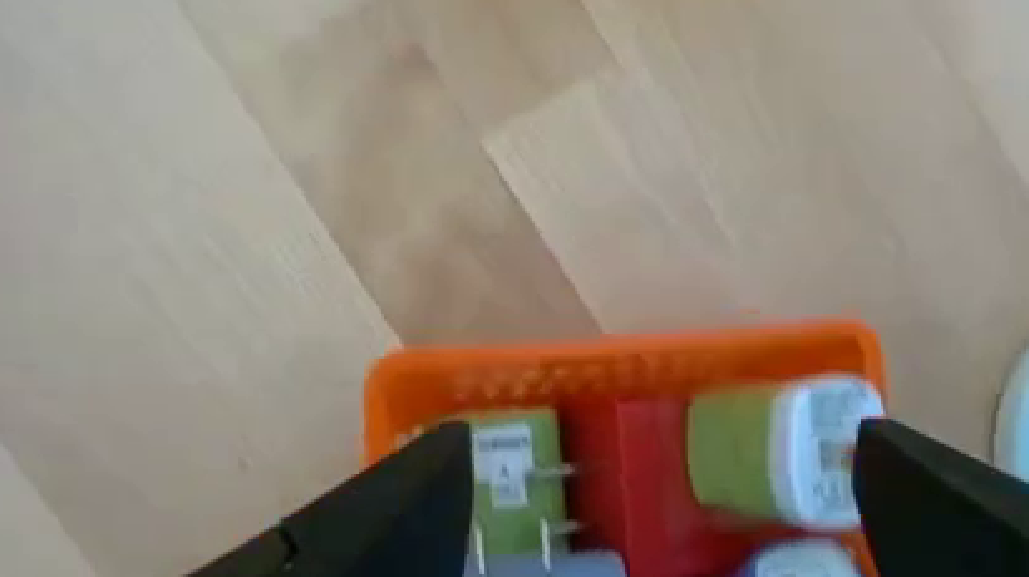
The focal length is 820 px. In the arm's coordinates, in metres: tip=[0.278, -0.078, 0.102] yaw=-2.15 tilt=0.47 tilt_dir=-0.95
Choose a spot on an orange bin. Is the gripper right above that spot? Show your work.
Orange bin: pixel (430, 385)
Spot straight below the gripper: (579, 424)
Gap right in the picture ≈ -0.034 m
Gap up in the picture ≈ 0.009 m
Picture right, in the arm's axes = (cos(yaw), sin(yaw)) = (cos(-2.15), sin(-2.15)) = (-0.547, -0.837)
Picture up, in the arm's axes = (-sin(yaw), cos(yaw)) = (0.837, -0.547)
Move = gap right × picture right + gap up × picture up = -0.034 × (-0.547, -0.837) + 0.009 × (0.837, -0.547) = (0.026, 0.024) m
Target = tip + move = (0.278, -0.078) + (0.026, 0.024) = (0.304, -0.054) m
Length of the move = √(0.026² + 0.024²) = 0.035 m
Lined up (within 0.02 m)? 0.035 ≥ 0.02, so no
